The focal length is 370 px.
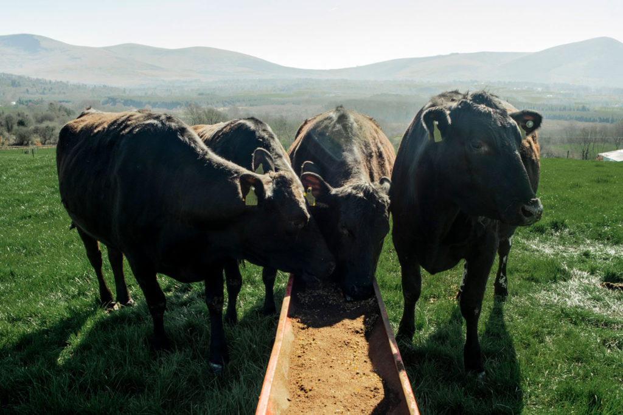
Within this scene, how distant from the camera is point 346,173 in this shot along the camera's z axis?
4.59 metres

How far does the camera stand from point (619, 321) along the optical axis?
4879mm

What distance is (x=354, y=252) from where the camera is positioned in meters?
3.89

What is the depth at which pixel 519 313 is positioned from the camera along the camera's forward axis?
204 inches

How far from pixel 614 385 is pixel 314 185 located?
365 cm

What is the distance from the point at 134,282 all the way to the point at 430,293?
15.6 ft

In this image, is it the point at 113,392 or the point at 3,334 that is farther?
the point at 3,334

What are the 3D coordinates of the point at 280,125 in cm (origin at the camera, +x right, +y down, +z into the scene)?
(-242, -647, 2894)

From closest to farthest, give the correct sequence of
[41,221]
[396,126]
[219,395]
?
1. [219,395]
2. [41,221]
3. [396,126]

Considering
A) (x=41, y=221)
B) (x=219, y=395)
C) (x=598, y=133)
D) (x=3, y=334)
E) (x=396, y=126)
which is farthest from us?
(x=598, y=133)

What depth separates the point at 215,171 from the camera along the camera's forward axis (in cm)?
377

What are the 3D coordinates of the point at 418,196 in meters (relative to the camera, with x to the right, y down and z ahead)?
(1.15, -0.12, 3.97)

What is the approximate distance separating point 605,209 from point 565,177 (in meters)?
6.86

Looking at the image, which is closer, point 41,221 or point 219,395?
point 219,395

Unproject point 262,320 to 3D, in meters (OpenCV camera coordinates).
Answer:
(-0.64, 1.49, 4.82)

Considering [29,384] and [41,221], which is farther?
[41,221]

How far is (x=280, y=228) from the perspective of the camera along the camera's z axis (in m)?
3.58

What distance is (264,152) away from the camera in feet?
13.9

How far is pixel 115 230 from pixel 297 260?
81.0 inches

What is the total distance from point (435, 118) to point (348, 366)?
2.51 m

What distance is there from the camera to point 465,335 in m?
4.53

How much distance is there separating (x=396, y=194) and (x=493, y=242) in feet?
4.04

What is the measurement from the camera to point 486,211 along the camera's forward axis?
327 centimetres
